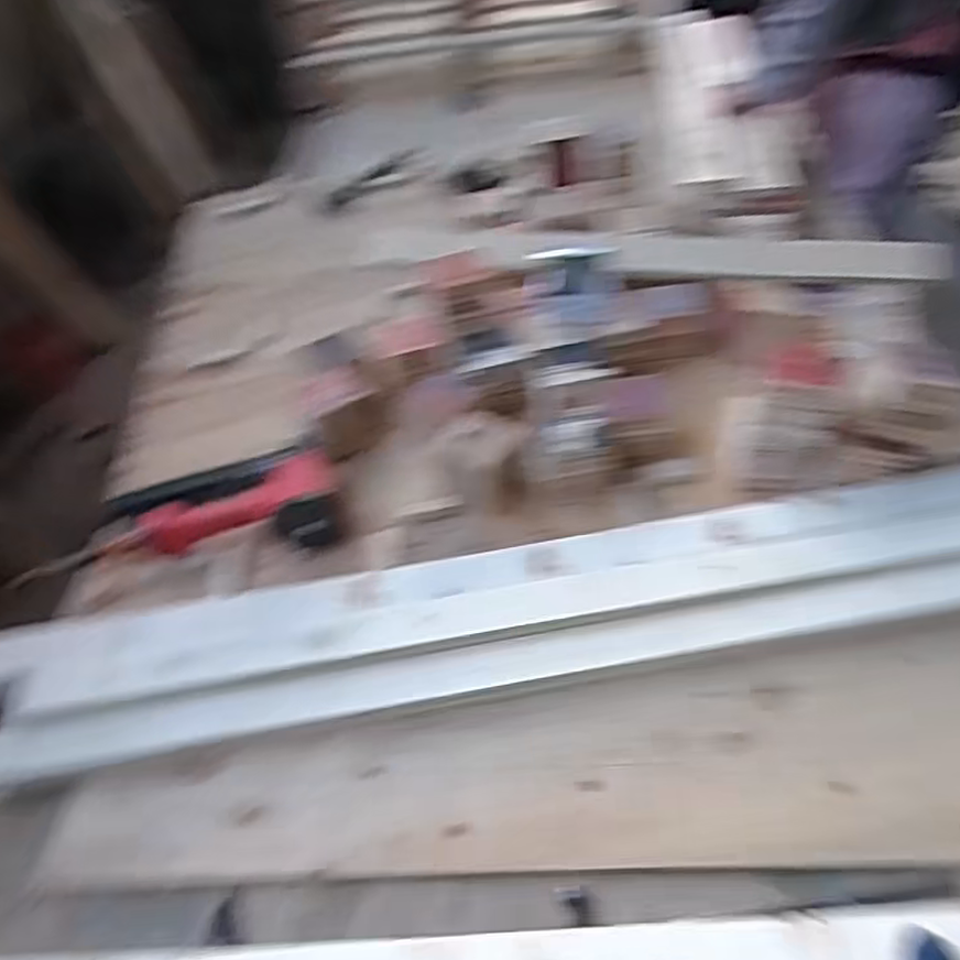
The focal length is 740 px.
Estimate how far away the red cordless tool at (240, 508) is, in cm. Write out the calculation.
Edges: (117, 541), (346, 529)
Real size across the view ≈ 29.3 cm
Size in the image = √((346 − 117)² + (541 − 529)²) = 229 px
Distance = focal length × real size / size in the image = 740 × 29.3 / 229 = 94.7 cm
